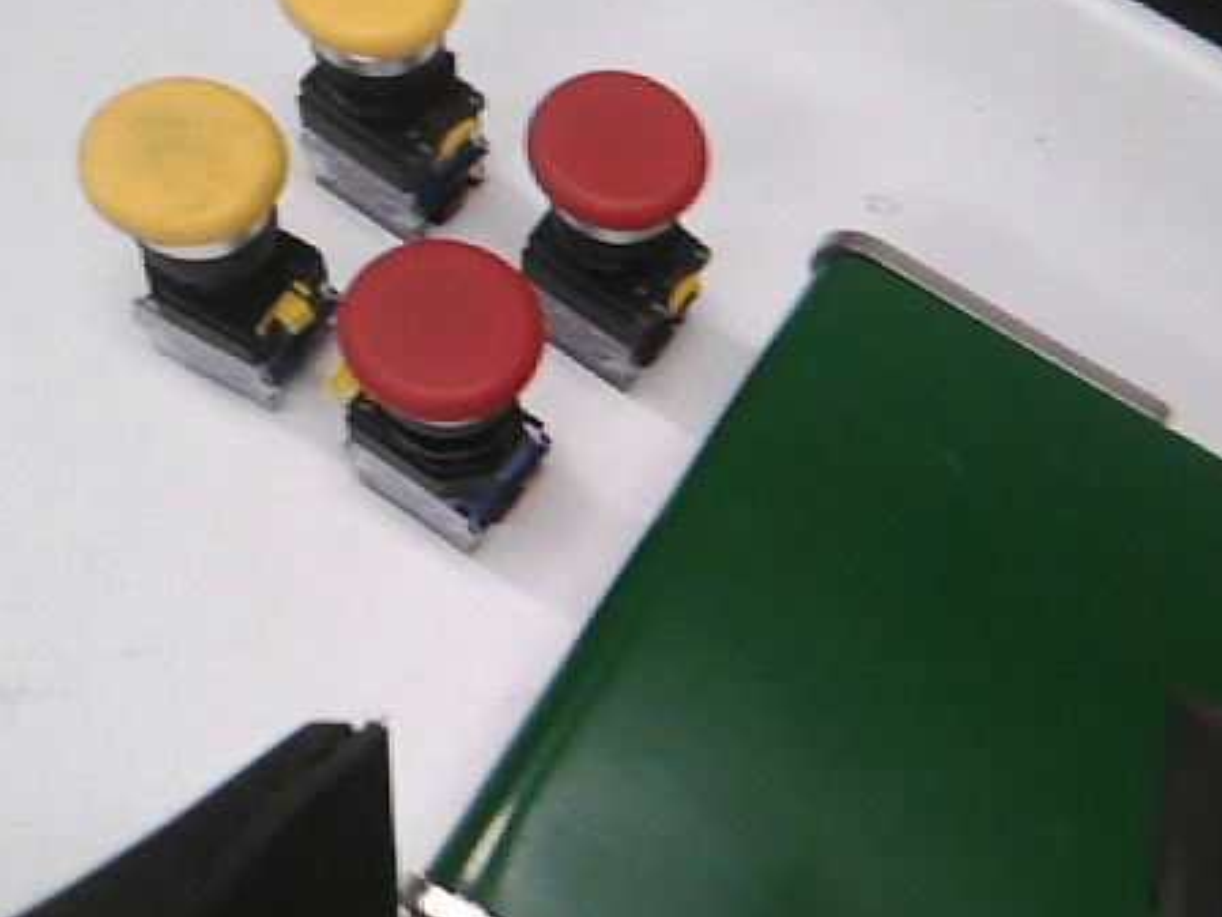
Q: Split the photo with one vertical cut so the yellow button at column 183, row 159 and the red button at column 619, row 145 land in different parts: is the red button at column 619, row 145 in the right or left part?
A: right
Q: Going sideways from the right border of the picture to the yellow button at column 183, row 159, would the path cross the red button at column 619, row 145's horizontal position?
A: yes
